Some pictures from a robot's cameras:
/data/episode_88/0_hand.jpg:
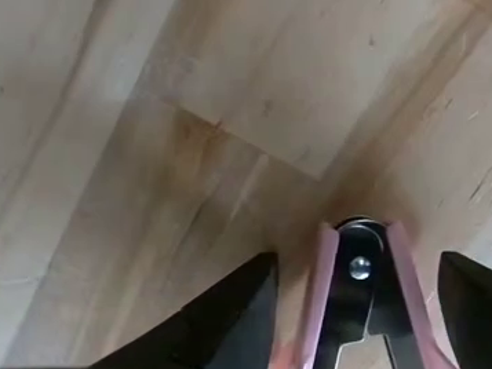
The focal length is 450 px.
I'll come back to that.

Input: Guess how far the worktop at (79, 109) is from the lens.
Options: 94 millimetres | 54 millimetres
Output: 94 millimetres
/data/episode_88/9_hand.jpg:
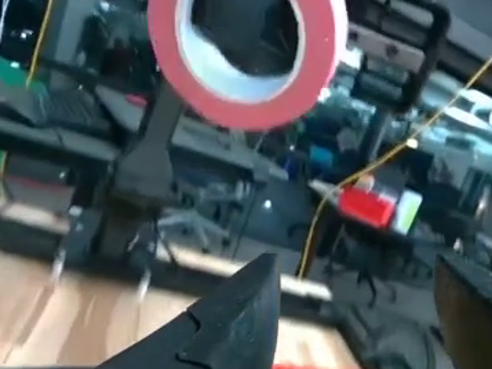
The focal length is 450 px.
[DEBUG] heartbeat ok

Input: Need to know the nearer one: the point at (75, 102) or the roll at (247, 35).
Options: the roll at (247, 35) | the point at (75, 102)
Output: the roll at (247, 35)
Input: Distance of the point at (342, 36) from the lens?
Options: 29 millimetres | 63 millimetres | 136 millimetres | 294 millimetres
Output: 136 millimetres
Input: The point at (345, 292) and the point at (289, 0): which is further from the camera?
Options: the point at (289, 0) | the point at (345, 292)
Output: the point at (345, 292)
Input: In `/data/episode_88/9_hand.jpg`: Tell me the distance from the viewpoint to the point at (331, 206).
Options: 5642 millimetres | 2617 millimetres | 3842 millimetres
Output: 2617 millimetres
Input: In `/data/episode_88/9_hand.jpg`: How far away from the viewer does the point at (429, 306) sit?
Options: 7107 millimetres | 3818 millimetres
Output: 3818 millimetres
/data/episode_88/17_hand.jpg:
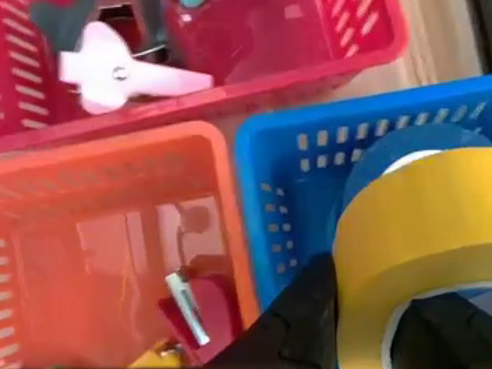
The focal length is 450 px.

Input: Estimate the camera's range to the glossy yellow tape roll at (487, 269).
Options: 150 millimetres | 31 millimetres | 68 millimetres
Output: 68 millimetres
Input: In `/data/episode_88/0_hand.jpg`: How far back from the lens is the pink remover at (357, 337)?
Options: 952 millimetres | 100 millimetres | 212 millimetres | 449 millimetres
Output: 100 millimetres
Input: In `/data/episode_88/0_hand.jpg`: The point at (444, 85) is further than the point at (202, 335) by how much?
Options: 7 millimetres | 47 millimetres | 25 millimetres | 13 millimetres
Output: 25 millimetres
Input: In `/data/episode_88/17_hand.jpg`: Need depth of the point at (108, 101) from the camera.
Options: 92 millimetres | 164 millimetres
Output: 164 millimetres
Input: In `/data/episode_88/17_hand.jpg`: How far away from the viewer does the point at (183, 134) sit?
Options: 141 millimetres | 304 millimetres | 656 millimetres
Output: 141 millimetres
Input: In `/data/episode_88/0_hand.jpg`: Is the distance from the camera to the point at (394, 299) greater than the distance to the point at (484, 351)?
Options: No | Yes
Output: Yes
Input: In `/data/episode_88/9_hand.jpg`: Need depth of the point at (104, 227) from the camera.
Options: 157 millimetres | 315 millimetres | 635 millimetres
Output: 635 millimetres
